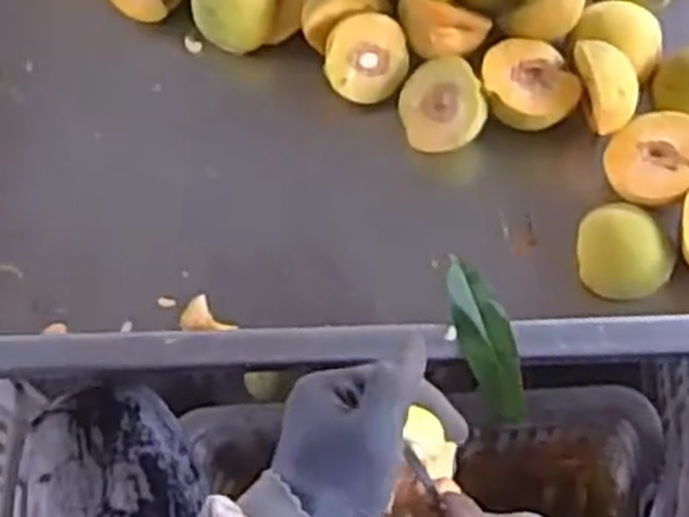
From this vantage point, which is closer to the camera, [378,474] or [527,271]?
[378,474]

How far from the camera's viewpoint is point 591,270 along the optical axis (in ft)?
1.913

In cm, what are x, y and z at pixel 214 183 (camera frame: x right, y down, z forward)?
(-8.5, -4.9, 63.5)

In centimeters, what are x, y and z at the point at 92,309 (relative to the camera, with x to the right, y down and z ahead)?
(-15.8, 3.2, 61.7)

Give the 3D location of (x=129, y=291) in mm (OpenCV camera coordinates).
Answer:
(-136, 21, 618)

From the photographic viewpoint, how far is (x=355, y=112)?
2.146ft

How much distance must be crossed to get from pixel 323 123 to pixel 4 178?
0.218 m

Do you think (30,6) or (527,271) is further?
(30,6)

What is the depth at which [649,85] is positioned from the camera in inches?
25.13

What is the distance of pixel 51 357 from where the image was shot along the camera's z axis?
0.561 meters

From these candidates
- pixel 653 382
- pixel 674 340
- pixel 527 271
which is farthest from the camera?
pixel 653 382

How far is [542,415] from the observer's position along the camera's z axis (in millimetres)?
680

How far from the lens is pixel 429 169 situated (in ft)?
2.087

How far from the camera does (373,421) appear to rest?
1.401 feet

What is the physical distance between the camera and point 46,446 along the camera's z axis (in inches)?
24.24

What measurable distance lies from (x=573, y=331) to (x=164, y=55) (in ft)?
1.153

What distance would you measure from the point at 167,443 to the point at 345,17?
0.983 feet

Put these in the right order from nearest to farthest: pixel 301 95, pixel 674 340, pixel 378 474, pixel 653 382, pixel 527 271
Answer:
pixel 378 474
pixel 674 340
pixel 527 271
pixel 301 95
pixel 653 382

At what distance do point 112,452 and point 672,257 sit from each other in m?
0.362

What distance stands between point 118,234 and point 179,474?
0.159 m

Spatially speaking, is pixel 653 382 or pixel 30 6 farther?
pixel 653 382

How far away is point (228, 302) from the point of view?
1.996 ft

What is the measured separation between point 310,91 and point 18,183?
0.676 ft
